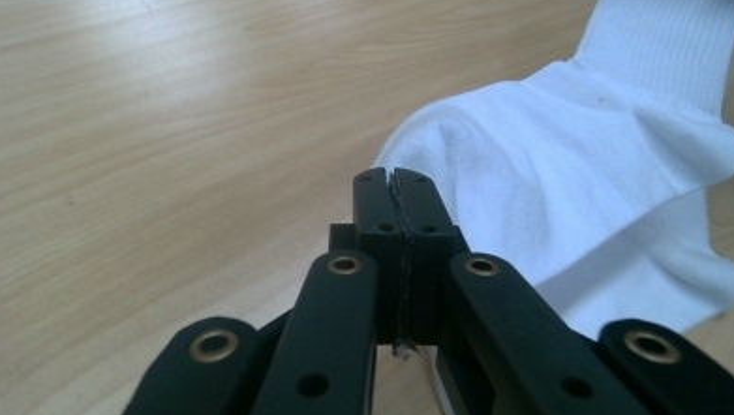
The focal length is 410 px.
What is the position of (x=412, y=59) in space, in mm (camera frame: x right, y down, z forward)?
(32, -105, 290)

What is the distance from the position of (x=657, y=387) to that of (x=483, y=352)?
22mm

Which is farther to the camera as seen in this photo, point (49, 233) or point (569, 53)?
point (569, 53)

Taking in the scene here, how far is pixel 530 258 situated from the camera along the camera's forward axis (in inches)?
6.04

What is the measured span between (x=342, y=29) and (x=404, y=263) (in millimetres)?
255

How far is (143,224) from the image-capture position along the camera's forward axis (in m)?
0.191

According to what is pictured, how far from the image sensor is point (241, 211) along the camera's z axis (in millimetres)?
202

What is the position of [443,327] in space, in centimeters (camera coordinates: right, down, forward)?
(1.6, 2.5, 8.4)

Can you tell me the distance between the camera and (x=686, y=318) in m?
0.205

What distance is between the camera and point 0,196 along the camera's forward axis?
0.187 m

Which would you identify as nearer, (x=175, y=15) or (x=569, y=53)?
(x=175, y=15)

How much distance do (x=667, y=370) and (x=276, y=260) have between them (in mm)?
159

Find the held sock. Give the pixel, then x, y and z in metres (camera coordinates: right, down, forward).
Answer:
[565, 166], at (0.085, -0.018, 0.176)

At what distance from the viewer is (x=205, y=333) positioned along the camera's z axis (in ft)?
0.205

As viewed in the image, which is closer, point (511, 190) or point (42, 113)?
point (511, 190)

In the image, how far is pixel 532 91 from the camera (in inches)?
7.78

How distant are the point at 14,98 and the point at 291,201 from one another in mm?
164

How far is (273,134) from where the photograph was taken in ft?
0.766
